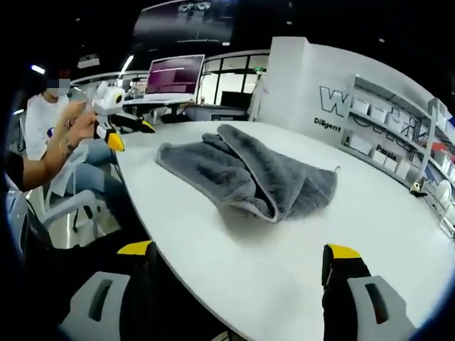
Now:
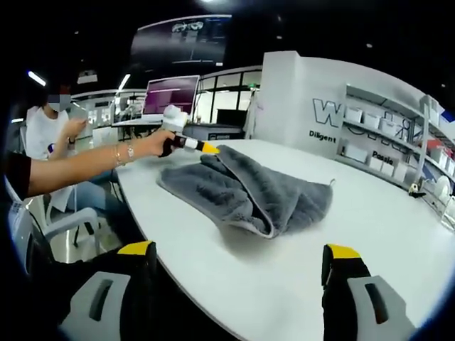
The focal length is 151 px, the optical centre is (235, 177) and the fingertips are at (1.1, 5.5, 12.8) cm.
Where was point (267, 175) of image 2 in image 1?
[271, 156]
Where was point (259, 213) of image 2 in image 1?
[263, 194]
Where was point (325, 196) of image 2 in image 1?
[329, 183]
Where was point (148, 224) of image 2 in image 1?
[145, 208]
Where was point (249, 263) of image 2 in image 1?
[250, 248]
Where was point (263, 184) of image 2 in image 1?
[267, 164]
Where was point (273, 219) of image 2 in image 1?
[277, 202]
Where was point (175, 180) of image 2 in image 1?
[174, 158]
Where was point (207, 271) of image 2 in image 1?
[205, 255]
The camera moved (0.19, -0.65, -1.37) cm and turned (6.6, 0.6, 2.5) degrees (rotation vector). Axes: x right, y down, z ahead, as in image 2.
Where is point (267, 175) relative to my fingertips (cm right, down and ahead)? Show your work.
In image 1: (271, 156)
Lens distortion: small
With the camera's turn undone = (271, 156) rotated by (-6.6, -0.6, -2.5) degrees = (268, 172)
Disparity in y = 172 − 175 = -3 px, too small to triangulate
Estimated depth ≈ 29.8 cm
Right of the camera = (x − centre x) × depth / focal length = (267 − 235) × 29.8 / 151 = 6.3 cm
Down from the camera = (y − centre y) × depth / focal length = (175 − 177) × 29.8 / 151 = -0.4 cm
From the fingertips = (right, down, depth) − fingertips = (6.3, -0.4, 29.8) − (1.1, 5.5, 12.8) = (5.2, -5.9, 17.0) cm
Would closing now pinch that exact spot? no
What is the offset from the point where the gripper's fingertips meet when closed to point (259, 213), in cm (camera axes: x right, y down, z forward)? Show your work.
In image 1: (263, 194)
Lens distortion: small
With the camera's turn undone = (263, 194) rotated by (-6.6, -0.6, -2.5) degrees = (263, 211)
Disparity in x = 263 − 259 = 4 px, too small to triangulate
Estimated depth ≈ 20.8 cm
Right of the camera ≈ 3.4 cm
Down from the camera ≈ 5.1 cm
From the fingertips = (right, down, depth) − fingertips = (3.4, 5.1, 20.8) − (1.1, 5.5, 12.8) = (2.3, -0.4, 8.0) cm
Would closing now pinch that exact spot? no
